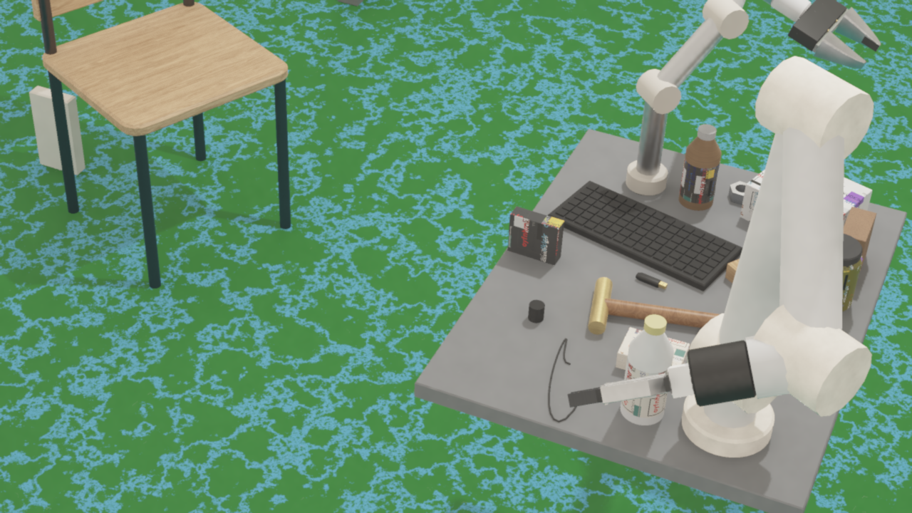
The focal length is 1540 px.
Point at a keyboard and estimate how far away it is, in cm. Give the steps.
Pixel: (647, 235)
Endpoints: (565, 200), (724, 270)
Apparent size = sqrt((724 - 565)**2 + (270 - 200)**2) = 174 px
True size ~ 30.0 cm
Distance from the camera = focal length * true size / apparent size = 1540 * 30.0 / 174 = 265.5 cm
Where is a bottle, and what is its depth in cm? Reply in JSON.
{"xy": [645, 363], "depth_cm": 214.6}
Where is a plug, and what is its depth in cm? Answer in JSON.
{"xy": [650, 281], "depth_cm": 246.4}
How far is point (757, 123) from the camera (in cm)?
433.0
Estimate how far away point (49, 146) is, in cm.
398.9
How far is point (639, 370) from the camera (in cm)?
215.8
